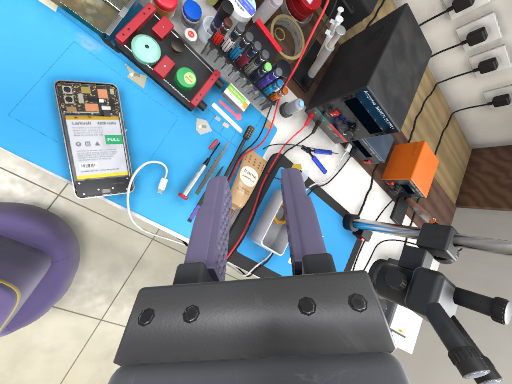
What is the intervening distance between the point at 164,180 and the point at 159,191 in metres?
0.020

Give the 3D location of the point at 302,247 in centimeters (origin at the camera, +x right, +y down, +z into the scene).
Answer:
(1.7, 2.0, 8.6)

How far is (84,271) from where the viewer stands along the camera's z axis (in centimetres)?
98.0

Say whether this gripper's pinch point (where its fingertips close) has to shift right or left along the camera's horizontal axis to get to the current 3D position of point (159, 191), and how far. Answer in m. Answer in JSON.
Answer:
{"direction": "left", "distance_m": 0.159}

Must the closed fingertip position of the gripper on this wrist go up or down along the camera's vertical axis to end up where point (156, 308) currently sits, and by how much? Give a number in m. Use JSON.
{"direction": "down", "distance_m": 0.038}

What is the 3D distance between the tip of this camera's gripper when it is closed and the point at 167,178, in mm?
303

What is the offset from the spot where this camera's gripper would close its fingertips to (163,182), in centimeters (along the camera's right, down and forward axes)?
(-15.3, -1.1, 25.5)

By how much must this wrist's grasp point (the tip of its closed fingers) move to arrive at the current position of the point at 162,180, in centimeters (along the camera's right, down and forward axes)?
(-15.4, -1.4, 25.4)

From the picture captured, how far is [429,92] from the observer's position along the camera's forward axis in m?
0.823

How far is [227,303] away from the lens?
65 millimetres

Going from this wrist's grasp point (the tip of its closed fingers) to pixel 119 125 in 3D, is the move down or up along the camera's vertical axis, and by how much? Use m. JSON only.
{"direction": "up", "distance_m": 0.095}

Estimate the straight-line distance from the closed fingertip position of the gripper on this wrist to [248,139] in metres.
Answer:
0.352

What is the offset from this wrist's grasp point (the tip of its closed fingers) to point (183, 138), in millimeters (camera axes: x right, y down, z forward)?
(-125, -88, 274)

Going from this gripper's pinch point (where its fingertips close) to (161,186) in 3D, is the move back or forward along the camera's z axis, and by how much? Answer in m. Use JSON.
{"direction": "forward", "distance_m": 0.253}

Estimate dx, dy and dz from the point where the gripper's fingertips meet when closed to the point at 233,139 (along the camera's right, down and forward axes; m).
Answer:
(-0.043, -0.097, 0.321)

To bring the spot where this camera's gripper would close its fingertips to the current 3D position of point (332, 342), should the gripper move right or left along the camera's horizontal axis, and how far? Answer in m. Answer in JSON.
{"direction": "right", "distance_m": 0.018}

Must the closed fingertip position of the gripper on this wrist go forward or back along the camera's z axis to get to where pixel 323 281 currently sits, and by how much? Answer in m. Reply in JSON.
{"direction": "back", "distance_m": 0.065}

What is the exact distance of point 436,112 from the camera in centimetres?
85.3
